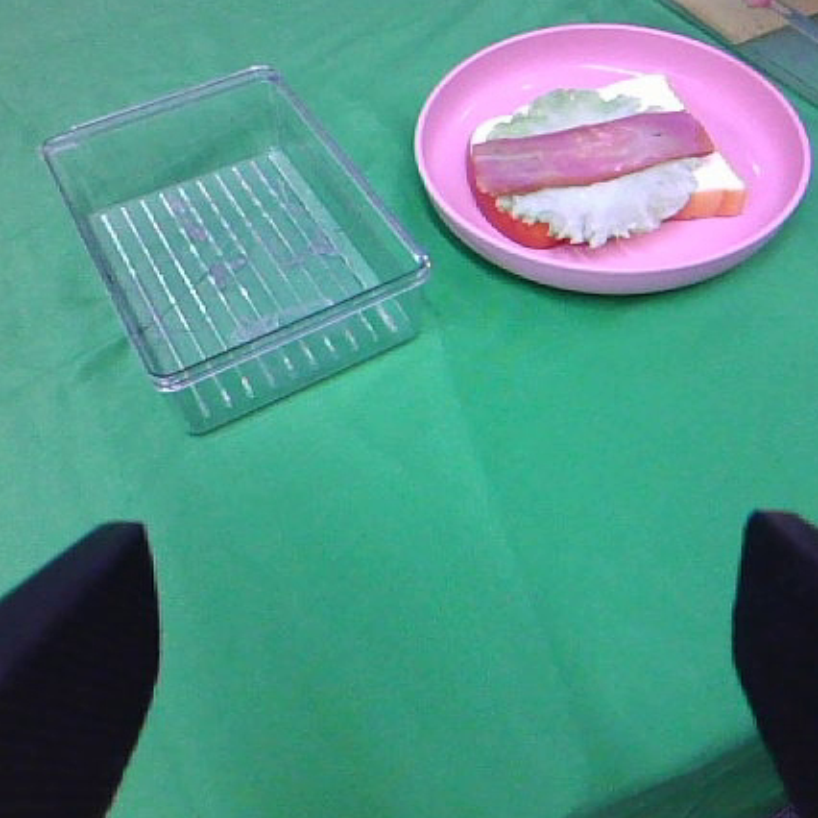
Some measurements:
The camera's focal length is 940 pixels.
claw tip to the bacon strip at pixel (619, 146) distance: 41.7 centimetres.
